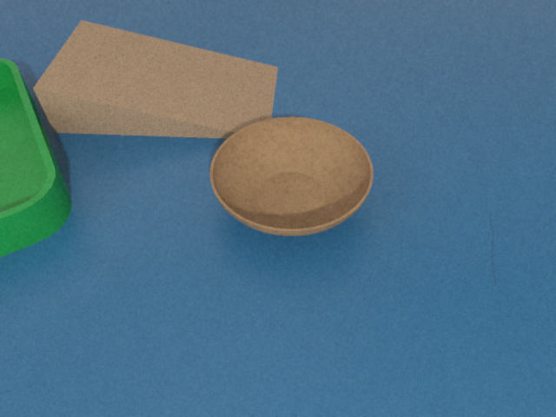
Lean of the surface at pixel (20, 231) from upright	0°
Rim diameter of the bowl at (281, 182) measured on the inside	4 inches
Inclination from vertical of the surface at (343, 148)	36°
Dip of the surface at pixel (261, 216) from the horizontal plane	30°
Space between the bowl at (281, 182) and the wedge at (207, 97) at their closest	1 inch
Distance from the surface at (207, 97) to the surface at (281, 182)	4 inches
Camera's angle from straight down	41°
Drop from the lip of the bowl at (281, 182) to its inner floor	1 inch
